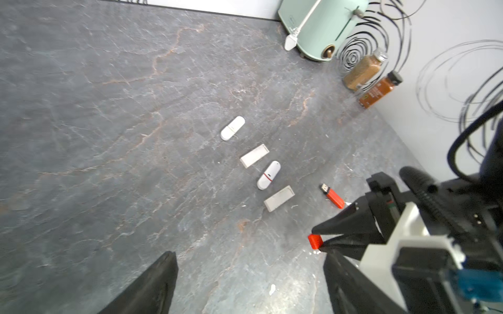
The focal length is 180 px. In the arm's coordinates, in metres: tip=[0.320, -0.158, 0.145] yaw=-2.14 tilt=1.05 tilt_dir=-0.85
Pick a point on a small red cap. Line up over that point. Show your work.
Small red cap: at (315, 238)
Spot straight below the gripper: (198, 262)
Offset right in the image ≈ 0.137 m
Offset up in the image ≈ 0.026 m
Image right, in the arm's axes = (cos(yaw), sin(yaw)) = (cos(-2.14), sin(-2.14)) = (-0.539, -0.842)
Image up, in the arm's axes = (-sin(yaw), cos(yaw)) = (0.842, -0.539)
Move = offset right × image right + offset up × image up = 0.137 × (-0.539, -0.842) + 0.026 × (0.842, -0.539) = (-0.052, -0.129) m
Goal = tip + move = (0.320, -0.158) + (-0.052, -0.129) = (0.268, -0.287) m
Length of the move = √((-0.052)² + (-0.129)²) = 0.139 m
Lined up before moving (within 0.02 m)? 0.139 ≥ 0.02, so no
